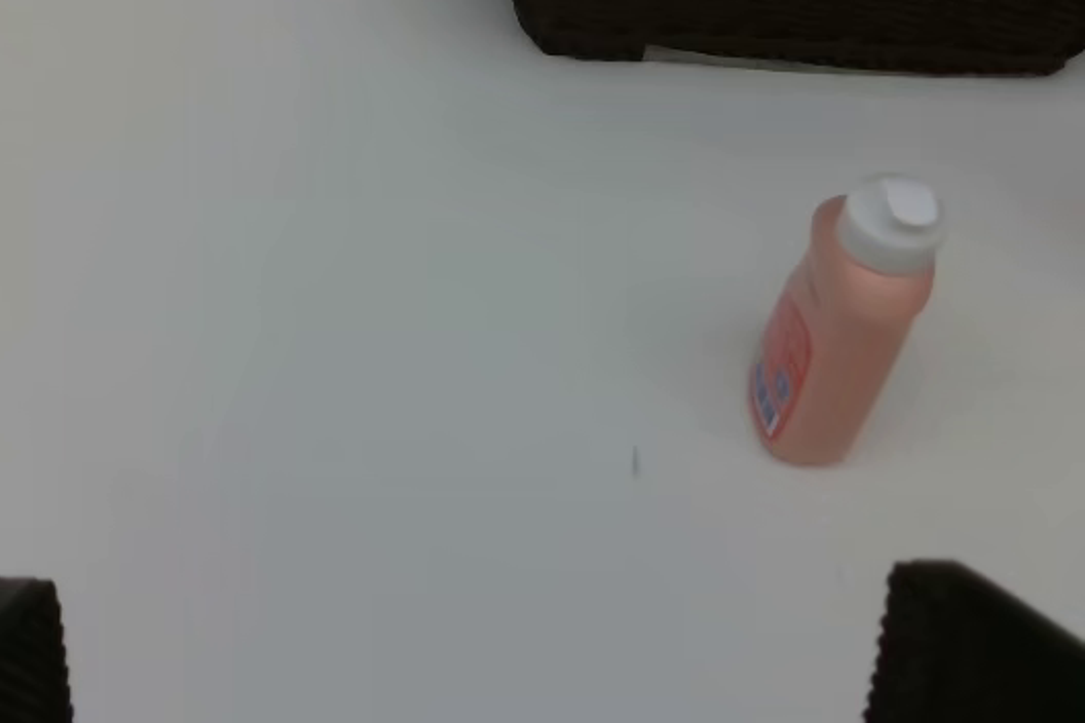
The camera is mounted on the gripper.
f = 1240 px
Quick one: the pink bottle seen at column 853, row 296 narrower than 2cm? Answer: no
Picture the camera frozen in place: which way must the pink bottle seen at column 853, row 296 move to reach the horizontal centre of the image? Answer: left
